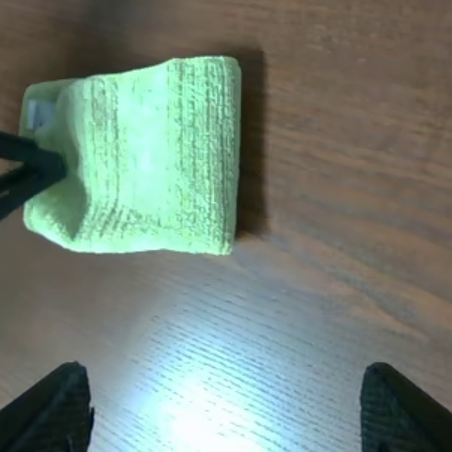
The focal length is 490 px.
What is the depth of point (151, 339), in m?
0.318
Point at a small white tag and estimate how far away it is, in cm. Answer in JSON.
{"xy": [39, 107], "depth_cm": 33.3}
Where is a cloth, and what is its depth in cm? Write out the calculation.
Location: (139, 126)
Endpoints: (128, 252), (130, 73)
Span in pixels = √((130 - 128)² + (252 - 73)²) = 179 px
Real span ≈ 10.8 cm
Depth = focal length × real span / span in pixels = 490 × 10.8 / 179 = 29.6 cm
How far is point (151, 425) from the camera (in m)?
0.313
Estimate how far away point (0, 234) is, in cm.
37.8
